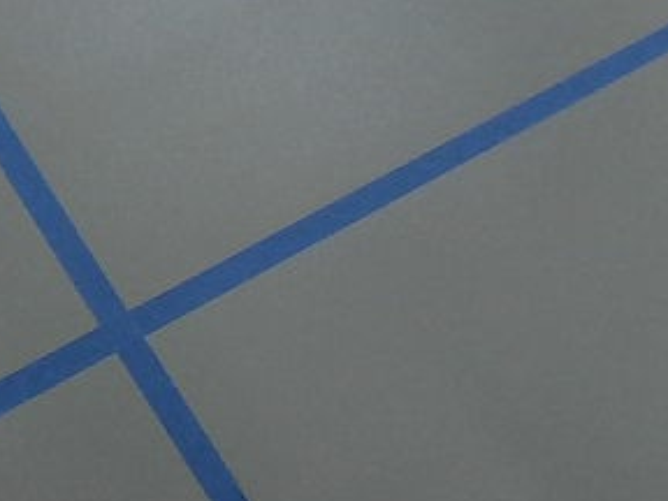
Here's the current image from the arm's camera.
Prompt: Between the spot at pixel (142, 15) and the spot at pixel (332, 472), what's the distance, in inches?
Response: around 7.0 in

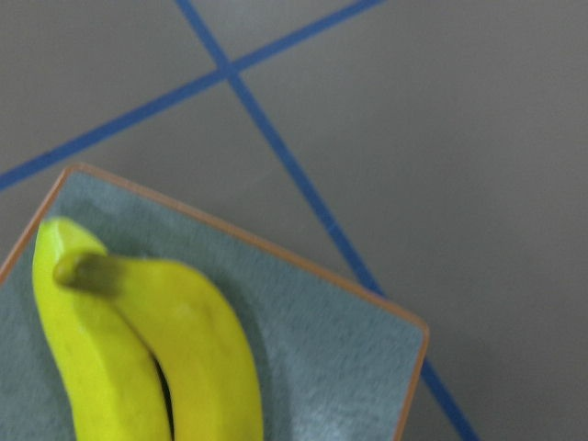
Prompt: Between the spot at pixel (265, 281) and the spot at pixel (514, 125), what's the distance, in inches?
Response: around 9.8 in

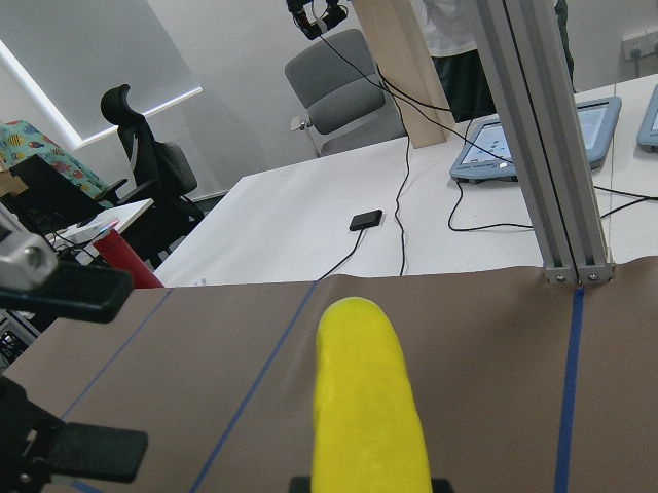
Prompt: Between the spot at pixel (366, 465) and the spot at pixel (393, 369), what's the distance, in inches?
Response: around 1.6 in

